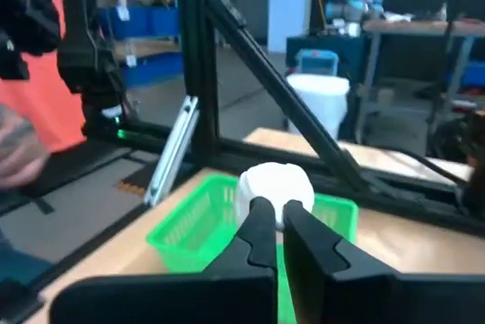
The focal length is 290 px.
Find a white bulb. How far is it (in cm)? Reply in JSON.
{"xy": [277, 187], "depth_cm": 11.2}
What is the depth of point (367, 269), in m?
0.061
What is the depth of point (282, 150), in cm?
44.0
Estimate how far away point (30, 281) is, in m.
0.251
